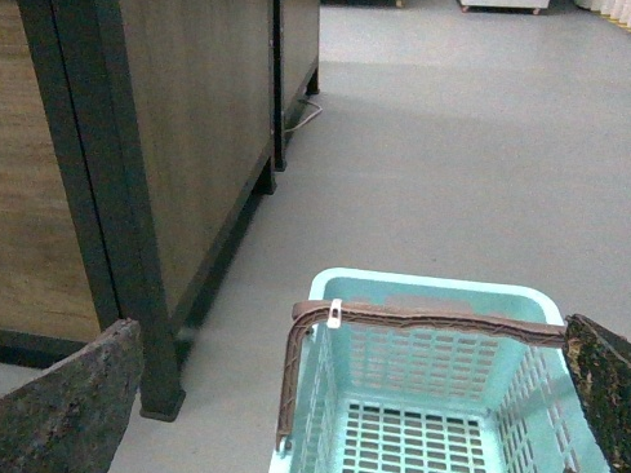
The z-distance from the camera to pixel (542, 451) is 21.4 inches.
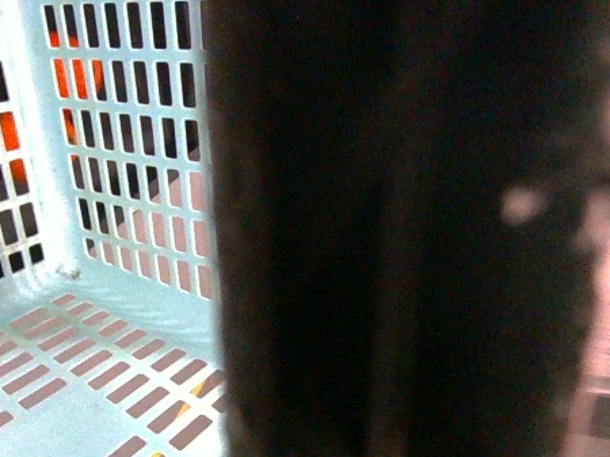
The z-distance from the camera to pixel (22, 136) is 12.3 inches.
